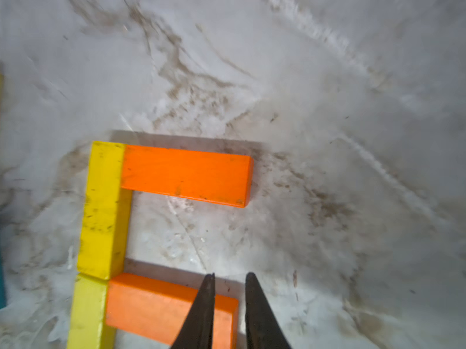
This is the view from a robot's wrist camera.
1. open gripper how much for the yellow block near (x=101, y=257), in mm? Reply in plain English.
32mm or so.
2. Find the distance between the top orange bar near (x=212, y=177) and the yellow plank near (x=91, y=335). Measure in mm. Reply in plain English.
My estimate is 134mm.
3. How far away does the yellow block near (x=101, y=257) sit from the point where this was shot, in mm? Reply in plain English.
Estimated at 136mm.
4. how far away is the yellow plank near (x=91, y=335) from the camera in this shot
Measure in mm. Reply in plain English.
Close to 135mm.
